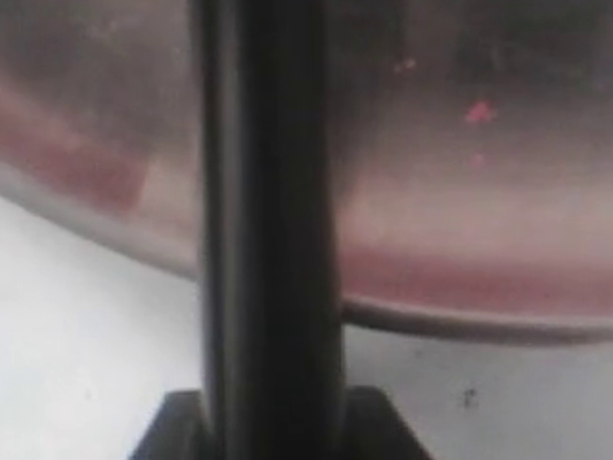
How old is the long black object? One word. Unknown
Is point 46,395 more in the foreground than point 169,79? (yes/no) no
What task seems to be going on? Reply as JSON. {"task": "unclear, possibly reaching over or into a round dish"}
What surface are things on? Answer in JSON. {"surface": "a pale, whitish surface with a few dark specks"}
